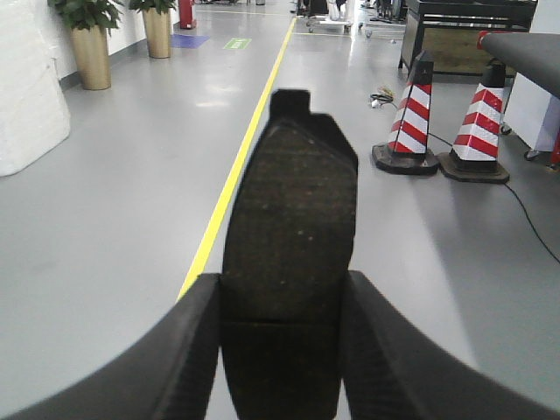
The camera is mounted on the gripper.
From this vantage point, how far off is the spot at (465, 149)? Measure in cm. About 243.7 centimetres.
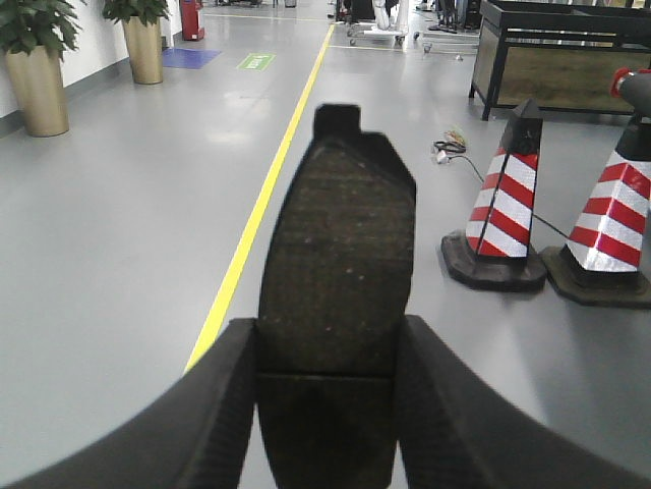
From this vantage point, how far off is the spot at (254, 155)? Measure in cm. About 290.7 centimetres.
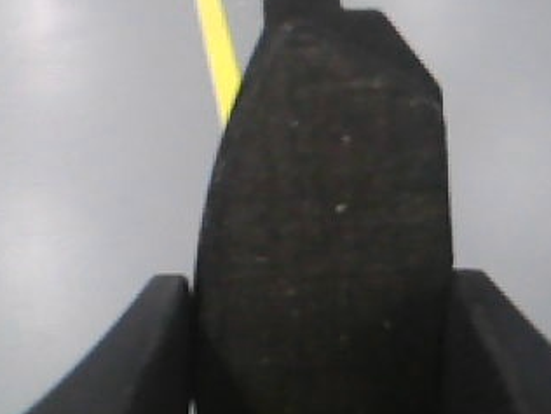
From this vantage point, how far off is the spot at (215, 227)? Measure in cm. About 13.1 centimetres.
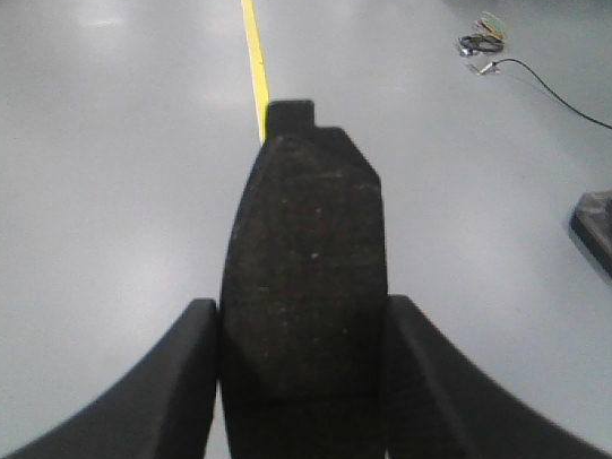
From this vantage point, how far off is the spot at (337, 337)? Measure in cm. About 12.8 centimetres.
